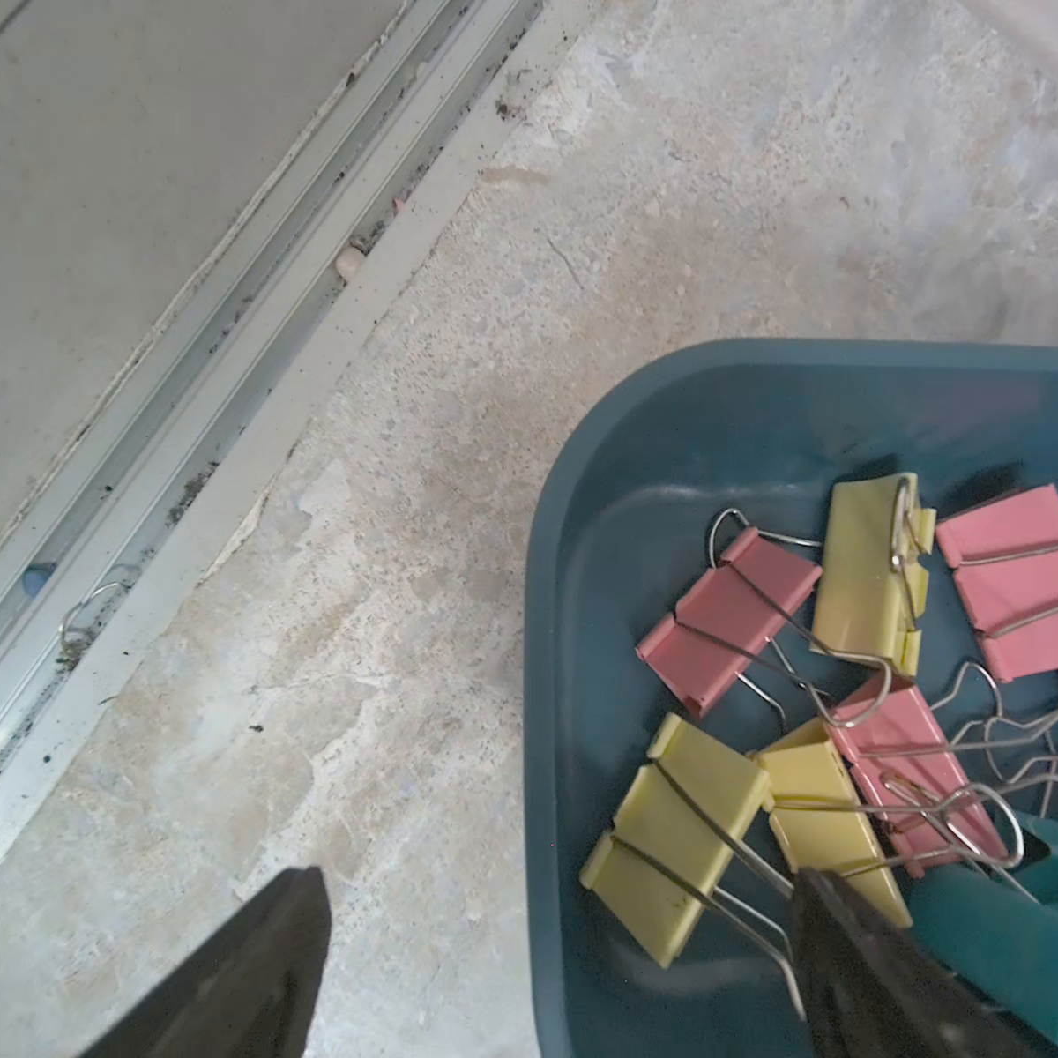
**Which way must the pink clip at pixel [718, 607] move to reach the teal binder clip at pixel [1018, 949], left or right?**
right

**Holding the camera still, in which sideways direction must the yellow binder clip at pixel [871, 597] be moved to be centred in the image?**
left

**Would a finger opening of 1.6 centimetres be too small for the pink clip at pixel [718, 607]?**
yes

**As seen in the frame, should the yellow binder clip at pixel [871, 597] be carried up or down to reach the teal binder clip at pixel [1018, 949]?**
down

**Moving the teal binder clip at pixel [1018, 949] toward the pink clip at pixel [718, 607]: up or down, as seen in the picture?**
up

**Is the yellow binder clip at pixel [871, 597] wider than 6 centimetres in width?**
no

